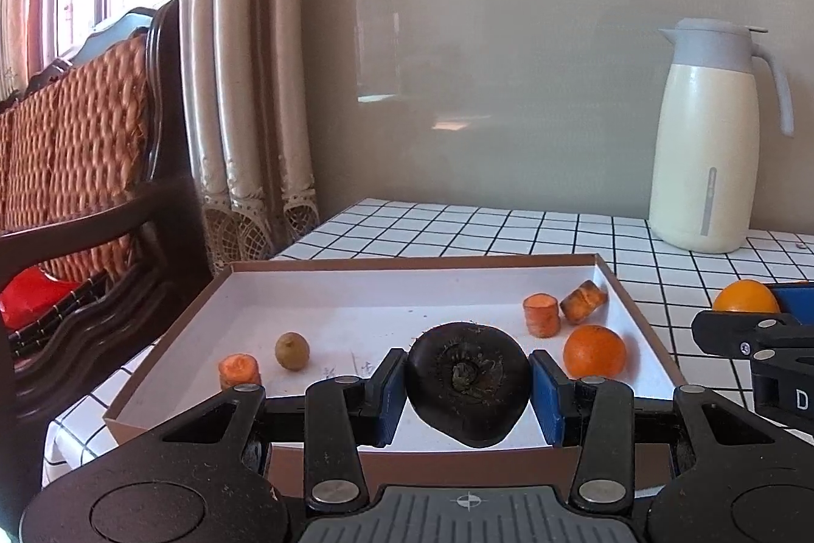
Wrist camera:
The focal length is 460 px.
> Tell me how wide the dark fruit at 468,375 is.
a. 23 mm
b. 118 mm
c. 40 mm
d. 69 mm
c
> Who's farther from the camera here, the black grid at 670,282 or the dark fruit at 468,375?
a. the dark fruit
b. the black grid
b
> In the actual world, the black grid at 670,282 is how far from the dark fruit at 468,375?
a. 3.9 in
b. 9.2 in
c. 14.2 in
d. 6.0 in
c
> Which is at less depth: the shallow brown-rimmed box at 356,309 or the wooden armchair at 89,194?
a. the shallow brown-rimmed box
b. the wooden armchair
a
